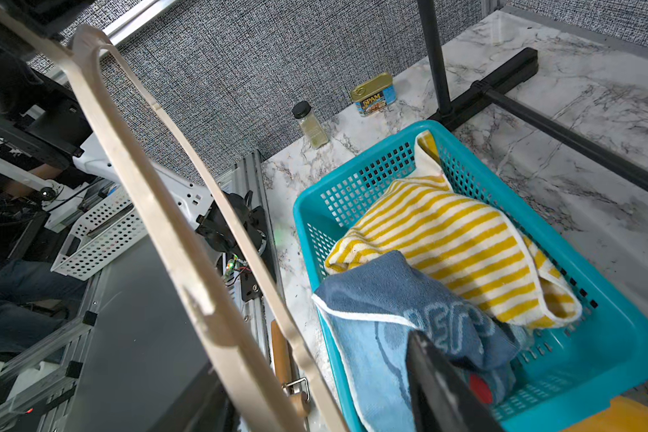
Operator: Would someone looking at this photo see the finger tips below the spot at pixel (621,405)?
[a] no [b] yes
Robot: a
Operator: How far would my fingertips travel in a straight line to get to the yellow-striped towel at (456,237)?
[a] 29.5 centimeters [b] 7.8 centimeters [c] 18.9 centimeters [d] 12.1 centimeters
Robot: a
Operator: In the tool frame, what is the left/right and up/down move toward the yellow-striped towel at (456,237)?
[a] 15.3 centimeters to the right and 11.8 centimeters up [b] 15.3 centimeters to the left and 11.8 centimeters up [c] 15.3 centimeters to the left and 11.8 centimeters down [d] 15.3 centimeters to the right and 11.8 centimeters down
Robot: d
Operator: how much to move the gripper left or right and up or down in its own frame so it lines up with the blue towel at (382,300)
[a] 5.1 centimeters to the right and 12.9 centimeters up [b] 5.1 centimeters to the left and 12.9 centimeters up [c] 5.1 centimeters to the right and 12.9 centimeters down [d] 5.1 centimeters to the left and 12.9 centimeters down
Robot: c
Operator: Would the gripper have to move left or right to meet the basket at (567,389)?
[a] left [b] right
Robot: b
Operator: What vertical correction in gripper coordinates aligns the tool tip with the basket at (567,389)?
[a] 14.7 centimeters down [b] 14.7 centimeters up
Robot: a
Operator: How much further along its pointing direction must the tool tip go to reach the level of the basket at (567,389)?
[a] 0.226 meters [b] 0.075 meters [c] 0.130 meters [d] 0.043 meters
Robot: b
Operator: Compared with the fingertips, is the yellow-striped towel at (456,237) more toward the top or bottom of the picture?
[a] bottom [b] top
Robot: b
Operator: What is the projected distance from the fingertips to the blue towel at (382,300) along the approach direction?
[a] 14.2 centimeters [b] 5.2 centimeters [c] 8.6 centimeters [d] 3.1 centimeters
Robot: a
